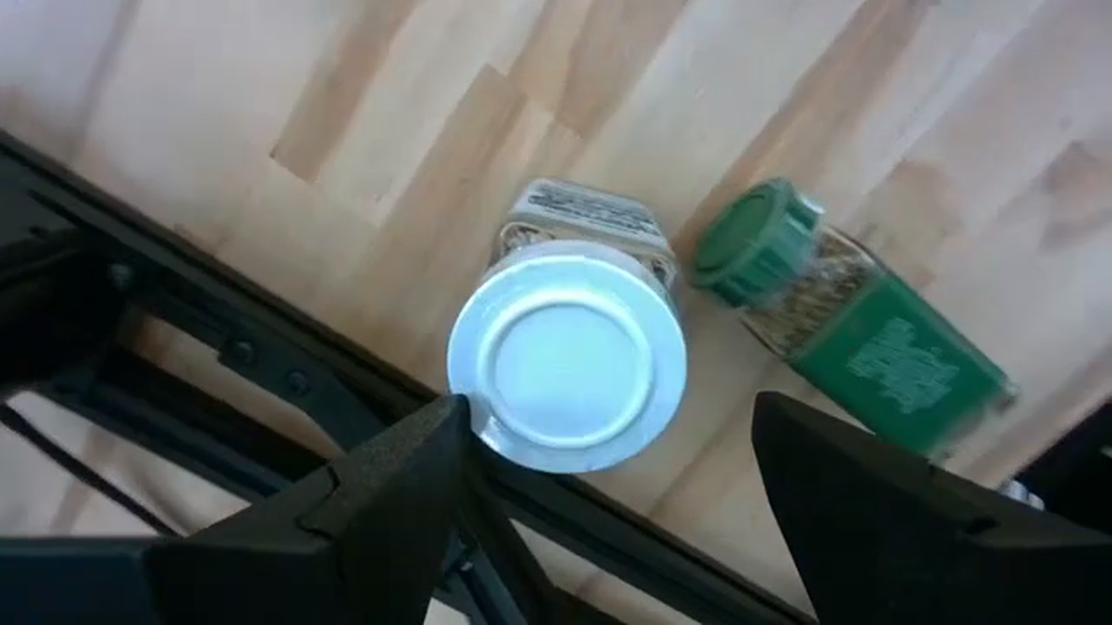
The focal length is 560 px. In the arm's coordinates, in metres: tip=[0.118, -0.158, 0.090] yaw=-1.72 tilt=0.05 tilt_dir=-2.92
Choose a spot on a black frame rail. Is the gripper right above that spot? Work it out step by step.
Black frame rail: at (216, 309)
Going straight down, the gripper lands at: (612, 415)
Offset right in the picture ~ -0.126 m
Offset up in the picture ~ -0.011 m (as if seen from straight overhead; perspective puts the point's pixel above the landing spot)
Picture right, in the arm's axes = (cos(yaw), sin(yaw)) = (cos(-1.72), sin(-1.72)) = (-0.149, -0.989)
Picture up, in the arm's axes = (-sin(yaw), cos(yaw)) = (0.989, -0.149)
Move = offset right * picture right + offset up * picture up = -0.126 * (-0.149, -0.989) + (-0.011) * (0.989, -0.149) = (0.008, 0.126) m
New position = tip + move = (0.118, -0.158) + (0.008, 0.126) = (0.126, -0.032) m
Length of the move = sqrt(0.008**2 + 0.126**2) = 0.126 m
Lined up (within 0.02 m)? 0.126 >= 0.02, so no
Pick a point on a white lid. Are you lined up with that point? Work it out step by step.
White lid: at (565, 355)
Going straight down, the gripper lands at: (612, 415)
Offset right in the picture ~ -0.009 m
Offset up in the picture ~ 0.013 m
Picture right, in the arm's axes = (cos(yaw), sin(yaw)) = (cos(-1.72), sin(-1.72)) = (-0.149, -0.989)
Picture up, in the arm's axes = (-sin(yaw), cos(yaw)) = (0.989, -0.149)
Move = offset right * picture right + offset up * picture up = -0.009 * (-0.149, -0.989) + 0.013 * (0.989, -0.149) = (0.014, 0.007) m
New position = tip + move = (0.118, -0.158) + (0.014, 0.007) = (0.132, -0.151) m
Length of the move = sqrt(0.014**2 + 0.007**2) = 0.016 m
Lined up (within 0.02 m)? 0.016 < 0.02, so yes
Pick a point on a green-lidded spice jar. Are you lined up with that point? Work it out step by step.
Green-lidded spice jar: at (853, 313)
Going straight down, the gripper lands at: (612, 415)
Offset right in the picture ~ 0.082 m
Offset up in the picture ~ -0.006 m (as if seen from straight overhead; perspective puts the point's pixel above the landing spot)
Picture right, in the arm's axes = (cos(yaw), sin(yaw)) = (cos(-1.72), sin(-1.72)) = (-0.149, -0.989)
Picture up, in the arm's axes = (-sin(yaw), cos(yaw)) = (0.989, -0.149)
Move = offset right * picture right + offset up * picture up = 0.082 * (-0.149, -0.989) + (-0.006) * (0.989, -0.149) = (-0.018, -0.080) m
New position = tip + move = (0.118, -0.158) + (-0.018, -0.080) = (0.100, -0.238) m
Length of the move = sqrt((-0.018)**2 + (-0.080)**2) = 0.082 m
Lined up (within 0.02 m)? 0.082 >= 0.02, so no
